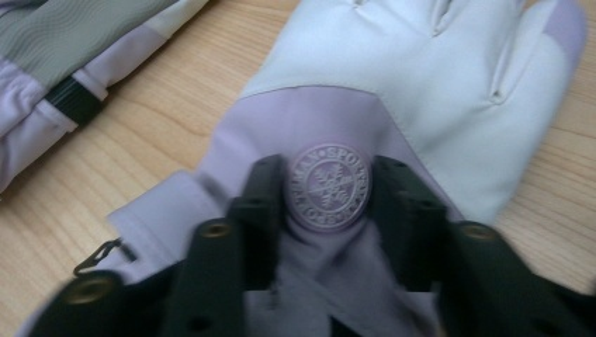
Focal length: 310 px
Relative to the glove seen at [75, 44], does the round emblem belong to the background or the foreground of the shot?
[a] the background
[b] the foreground
Answer: b
If this photo were mirrored by mistake, on which side of the round emblem would the glove appear, right or left?
[a] right
[b] left
Answer: a
Which half of the photo, right or left, would you crop off to keep the glove?
[a] right
[b] left
Answer: a
If a printer prints this photo starting from its bottom edge, which of the glove or the round emblem gets printed first?
[a] the glove
[b] the round emblem
Answer: b
If a depth cutoff kept only the closer of the glove and the round emblem, would the glove be cut out?
[a] no
[b] yes
Answer: b
If a scanner read this picture from top to bottom, which of the glove or the round emblem would get scanned first?
[a] the glove
[b] the round emblem
Answer: a
